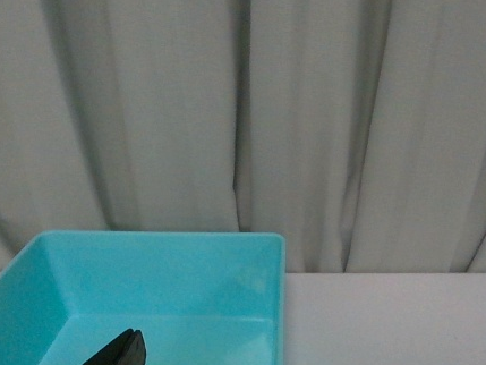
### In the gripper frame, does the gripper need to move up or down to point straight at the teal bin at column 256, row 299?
down

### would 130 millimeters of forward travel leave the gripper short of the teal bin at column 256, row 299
yes

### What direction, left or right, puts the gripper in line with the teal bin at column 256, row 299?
left

